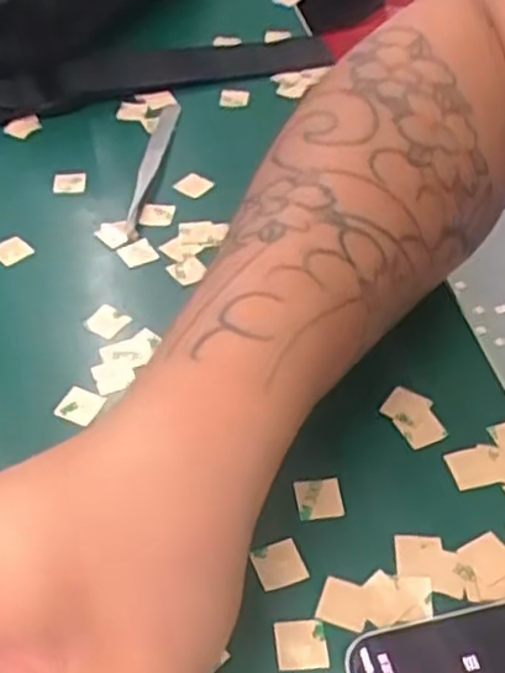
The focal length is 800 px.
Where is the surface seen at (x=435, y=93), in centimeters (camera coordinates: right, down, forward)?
(6.4, -8.5, 29.1)

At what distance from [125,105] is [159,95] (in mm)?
21

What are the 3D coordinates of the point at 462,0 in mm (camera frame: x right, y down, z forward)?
(81, -129, 321)

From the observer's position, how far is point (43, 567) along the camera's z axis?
6.15 inches

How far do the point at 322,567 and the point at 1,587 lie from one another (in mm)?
126

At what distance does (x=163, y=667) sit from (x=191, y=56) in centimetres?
38.4

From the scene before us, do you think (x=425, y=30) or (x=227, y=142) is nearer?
(x=425, y=30)

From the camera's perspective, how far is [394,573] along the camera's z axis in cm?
25.0

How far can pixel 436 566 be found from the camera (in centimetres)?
25.3

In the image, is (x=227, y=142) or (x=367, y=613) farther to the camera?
(x=227, y=142)

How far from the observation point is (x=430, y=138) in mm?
283

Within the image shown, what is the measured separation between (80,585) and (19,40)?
14.15 inches

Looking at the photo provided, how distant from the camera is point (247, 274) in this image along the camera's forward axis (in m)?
0.231

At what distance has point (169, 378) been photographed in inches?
8.05

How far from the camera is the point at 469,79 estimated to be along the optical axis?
0.297 m

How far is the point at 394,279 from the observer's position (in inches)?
10.37

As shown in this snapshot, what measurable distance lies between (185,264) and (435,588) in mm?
177

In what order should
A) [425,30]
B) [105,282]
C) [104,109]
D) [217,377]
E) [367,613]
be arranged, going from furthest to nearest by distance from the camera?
[104,109] > [105,282] > [425,30] > [367,613] > [217,377]

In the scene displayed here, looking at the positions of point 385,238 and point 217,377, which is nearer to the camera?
point 217,377

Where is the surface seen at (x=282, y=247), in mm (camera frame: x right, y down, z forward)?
(9, -26, 239)

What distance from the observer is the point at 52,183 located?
39.8cm

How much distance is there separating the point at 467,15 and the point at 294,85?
6.35 inches

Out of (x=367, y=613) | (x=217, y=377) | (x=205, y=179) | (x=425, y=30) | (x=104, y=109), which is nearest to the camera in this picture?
(x=217, y=377)
